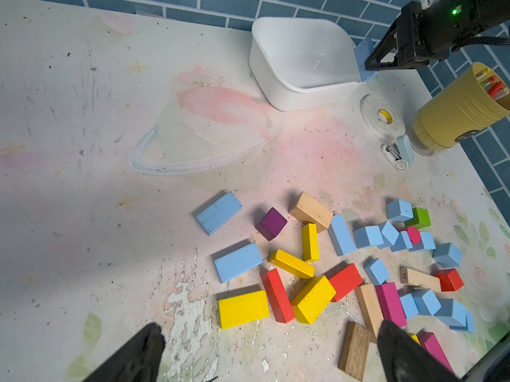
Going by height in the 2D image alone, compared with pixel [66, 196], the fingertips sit lower.
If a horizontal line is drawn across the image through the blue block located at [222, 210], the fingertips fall below it.
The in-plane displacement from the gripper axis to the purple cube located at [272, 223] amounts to 1 cm right and 8 cm down.
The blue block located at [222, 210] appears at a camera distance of 30 cm.
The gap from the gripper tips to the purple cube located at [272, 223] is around 21 cm.
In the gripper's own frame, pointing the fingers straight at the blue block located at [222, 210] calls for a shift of 6 cm left and 6 cm down.
